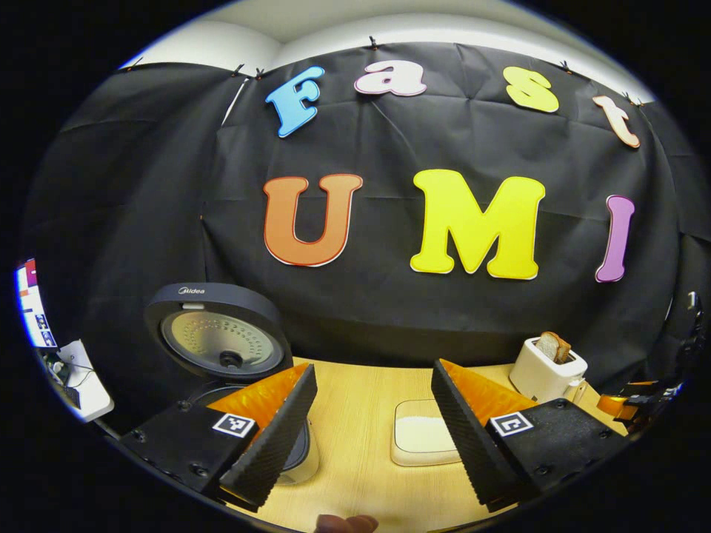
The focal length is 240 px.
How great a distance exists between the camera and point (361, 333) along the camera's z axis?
612 millimetres

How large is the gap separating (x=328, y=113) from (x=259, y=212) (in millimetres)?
419

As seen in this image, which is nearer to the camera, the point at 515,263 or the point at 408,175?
the point at 515,263

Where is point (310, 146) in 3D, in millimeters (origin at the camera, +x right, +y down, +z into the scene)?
(-146, -415, 623)

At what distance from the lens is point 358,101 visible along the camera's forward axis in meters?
0.544

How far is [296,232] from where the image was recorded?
65.7cm

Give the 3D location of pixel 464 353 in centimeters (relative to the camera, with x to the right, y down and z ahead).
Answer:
(30.2, 28.0, 56.7)

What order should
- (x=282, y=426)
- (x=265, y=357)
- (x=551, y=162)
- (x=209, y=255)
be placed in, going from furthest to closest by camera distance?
(x=209, y=255) > (x=551, y=162) > (x=265, y=357) > (x=282, y=426)

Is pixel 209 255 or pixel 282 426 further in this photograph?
pixel 209 255

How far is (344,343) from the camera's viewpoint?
64.0 cm

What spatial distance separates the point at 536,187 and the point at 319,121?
655mm

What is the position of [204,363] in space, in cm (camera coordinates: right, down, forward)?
(-26.9, 18.6, 31.3)

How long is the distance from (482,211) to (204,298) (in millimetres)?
554

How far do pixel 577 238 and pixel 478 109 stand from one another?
465mm

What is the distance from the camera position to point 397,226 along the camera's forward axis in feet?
1.827

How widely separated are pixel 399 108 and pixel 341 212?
1.238 feet

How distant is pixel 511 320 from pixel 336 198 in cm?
59.6

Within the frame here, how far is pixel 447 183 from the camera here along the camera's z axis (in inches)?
19.08

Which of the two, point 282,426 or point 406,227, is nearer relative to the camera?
point 282,426

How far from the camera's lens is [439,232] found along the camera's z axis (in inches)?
20.16

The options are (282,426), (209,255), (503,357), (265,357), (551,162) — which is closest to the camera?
(282,426)

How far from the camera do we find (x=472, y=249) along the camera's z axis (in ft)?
1.607

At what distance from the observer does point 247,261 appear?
0.692m
